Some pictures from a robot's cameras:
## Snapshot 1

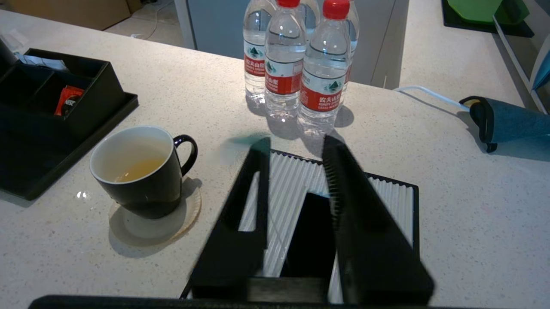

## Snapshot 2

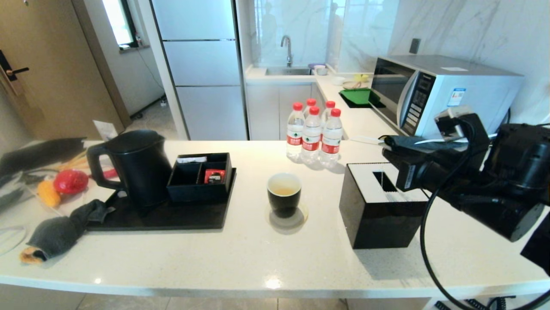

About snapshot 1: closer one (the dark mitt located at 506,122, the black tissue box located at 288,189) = The black tissue box.
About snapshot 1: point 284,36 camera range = 383 mm.
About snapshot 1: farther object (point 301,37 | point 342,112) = Point 342,112.
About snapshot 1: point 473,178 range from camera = 400 mm.
